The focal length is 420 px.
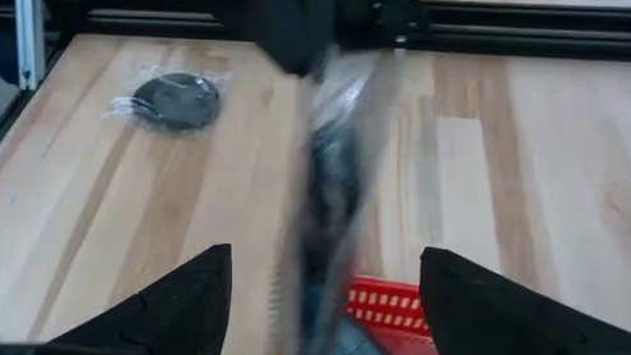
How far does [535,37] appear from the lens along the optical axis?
0.489m

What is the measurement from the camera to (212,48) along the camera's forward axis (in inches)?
19.83

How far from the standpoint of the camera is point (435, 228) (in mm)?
361

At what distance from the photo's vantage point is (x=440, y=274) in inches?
3.68

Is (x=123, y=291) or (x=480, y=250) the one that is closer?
(x=123, y=291)

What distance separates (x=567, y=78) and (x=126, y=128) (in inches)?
18.82

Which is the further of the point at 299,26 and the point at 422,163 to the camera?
the point at 422,163

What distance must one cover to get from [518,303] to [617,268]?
0.339 meters

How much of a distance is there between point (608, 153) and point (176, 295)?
45.4cm

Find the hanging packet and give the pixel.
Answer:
(327, 187)

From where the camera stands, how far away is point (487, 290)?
80mm

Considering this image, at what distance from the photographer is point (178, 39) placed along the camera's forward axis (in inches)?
20.31

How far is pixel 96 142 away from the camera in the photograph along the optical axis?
415 millimetres

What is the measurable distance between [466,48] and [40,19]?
1.624 feet

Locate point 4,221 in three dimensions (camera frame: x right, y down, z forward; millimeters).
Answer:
(-287, 40, 360)

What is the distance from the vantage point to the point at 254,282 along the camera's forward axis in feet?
1.080

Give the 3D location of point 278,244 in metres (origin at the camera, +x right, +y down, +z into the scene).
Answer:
(-0.032, 0.057, 0.349)

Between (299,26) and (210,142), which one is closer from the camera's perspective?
(299,26)
